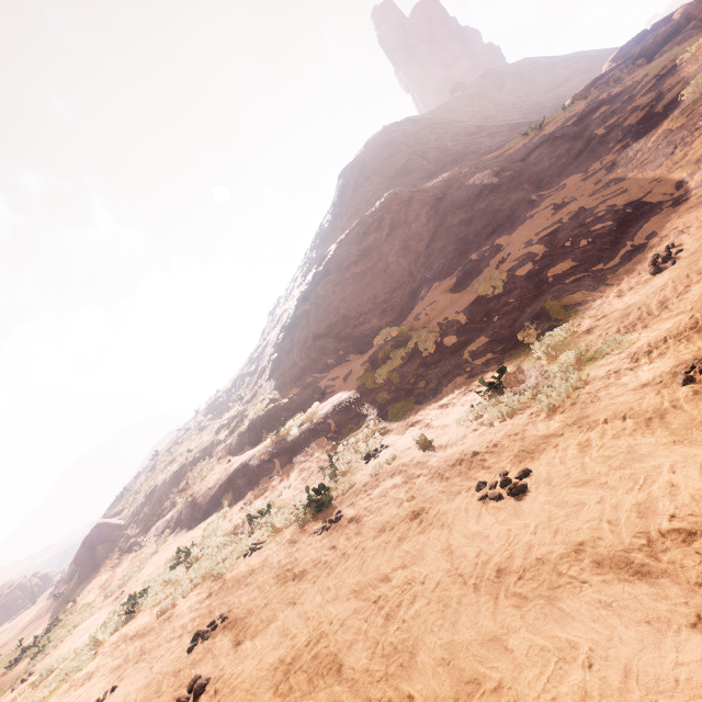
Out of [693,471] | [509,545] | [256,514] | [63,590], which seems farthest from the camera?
[63,590]

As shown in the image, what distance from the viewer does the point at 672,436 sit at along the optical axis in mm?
3715

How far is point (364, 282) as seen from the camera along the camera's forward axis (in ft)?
69.3

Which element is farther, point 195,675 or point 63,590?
point 63,590

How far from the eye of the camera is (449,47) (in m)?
70.7

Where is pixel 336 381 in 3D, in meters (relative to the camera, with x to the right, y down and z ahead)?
(-0.70, 1.42, 16.56)

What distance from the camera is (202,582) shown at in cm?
938

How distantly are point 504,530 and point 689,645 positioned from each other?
1922mm

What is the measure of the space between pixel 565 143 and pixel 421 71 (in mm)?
75954

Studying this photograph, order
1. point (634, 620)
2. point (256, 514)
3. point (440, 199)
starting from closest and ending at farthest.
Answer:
point (634, 620), point (256, 514), point (440, 199)

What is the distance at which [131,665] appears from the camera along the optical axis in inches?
290

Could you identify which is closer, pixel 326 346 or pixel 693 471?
pixel 693 471

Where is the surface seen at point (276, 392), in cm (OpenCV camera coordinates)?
(-429, 239, 2036)

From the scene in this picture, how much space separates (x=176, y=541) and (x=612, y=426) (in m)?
19.0

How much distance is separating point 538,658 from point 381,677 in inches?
59.2

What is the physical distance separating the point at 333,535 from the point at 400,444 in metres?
3.18

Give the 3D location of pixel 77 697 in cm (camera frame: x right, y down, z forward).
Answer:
(-592, 748, 759)

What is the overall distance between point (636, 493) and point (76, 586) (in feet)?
115

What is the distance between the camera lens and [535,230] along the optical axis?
1161 cm

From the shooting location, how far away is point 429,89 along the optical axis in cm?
7188

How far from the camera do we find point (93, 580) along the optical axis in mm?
22734

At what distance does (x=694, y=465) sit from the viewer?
3.24m
